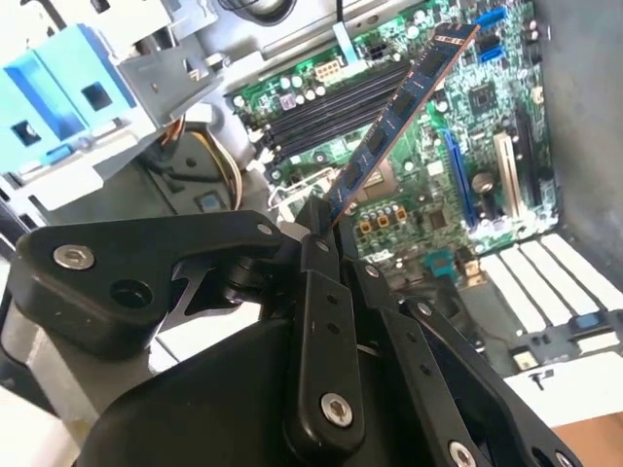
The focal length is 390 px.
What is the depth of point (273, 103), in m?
0.327
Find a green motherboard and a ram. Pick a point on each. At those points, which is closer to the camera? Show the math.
Green motherboard: at (486, 106), depth: about 32.7 cm
Ram: at (399, 112), depth: about 14.1 cm
Compare the depths: 14.1 < 32.7
Closer to the camera: ram
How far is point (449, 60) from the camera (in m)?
0.130
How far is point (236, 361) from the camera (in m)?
0.071
